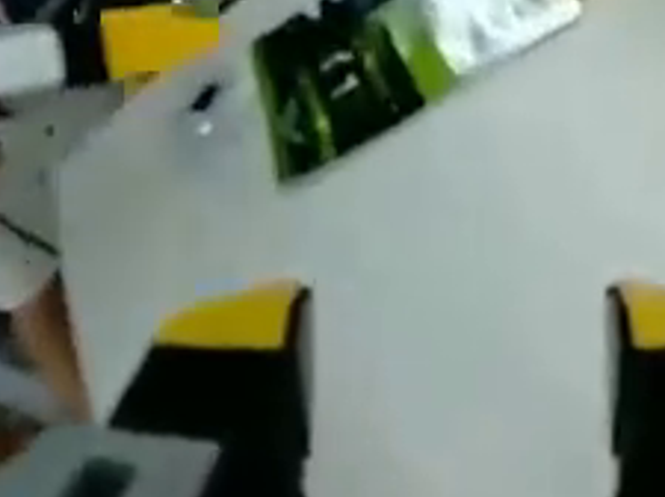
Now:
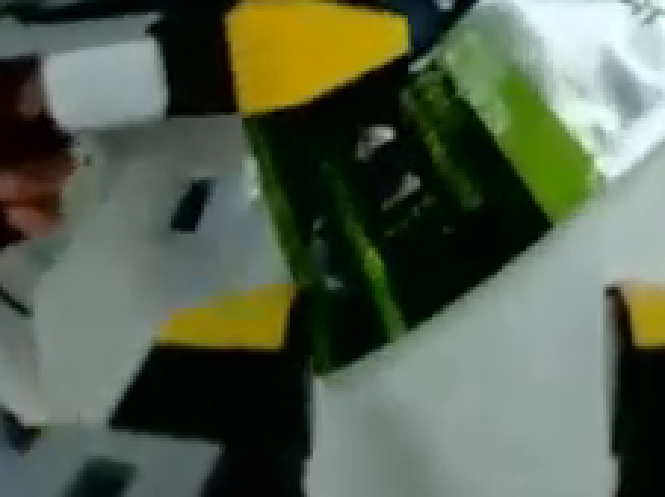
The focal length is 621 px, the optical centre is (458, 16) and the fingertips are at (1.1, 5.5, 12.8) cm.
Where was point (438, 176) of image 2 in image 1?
[368, 79]
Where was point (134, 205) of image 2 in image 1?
[152, 103]
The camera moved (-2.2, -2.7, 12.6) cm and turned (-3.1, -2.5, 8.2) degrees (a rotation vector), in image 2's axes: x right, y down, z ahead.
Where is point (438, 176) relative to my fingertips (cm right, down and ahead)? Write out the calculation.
Same point in image 1: (368, 79)
Lens distortion: small
Without the rotation = (368, 79) rotated by (3.1, 2.5, -8.2) degrees = (403, 55)
Parallax in y = 55 − 176 = -121 px
Pixels from centre = 55 − 16 = 39 px
Depth = (focal length × move down − pixels from centre × move ahead) / parallax = (621 × (-2.7) − 39 × 12.6) / (-121) = (-1676.7 − 491.4) / (-121) = -2168.1 / (-121) = 17.9 cm
Right of the camera = (x − centre x) × depth / focal length = (438 − 458) × 17.9 / 621 = -0.6 cm
Down from the camera = (y − centre y) × depth / focal length = (176 − 16) × 17.9 / 621 = 4.6 cm
Offset = (right, down, depth) − fingertips = (-0.6, 4.6, 17.9) − (1.1, 5.5, 12.8) = (-1.7, -0.9, 5.1) cm
Between the fingers? no
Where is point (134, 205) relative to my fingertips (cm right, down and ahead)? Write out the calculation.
Same point in image 1: (152, 103)
Lens distortion: too large to triangulate
Depth ≈ 24.5 cm
Right of the camera ≈ -14.7 cm
Down from the camera ≈ 8.6 cm
Offset = (right, down, depth) − fingertips = (-14.7, 8.6, 24.5) − (1.1, 5.5, 12.8) = (-15.8, 3.1, 11.7) cm
Between the fingers? no
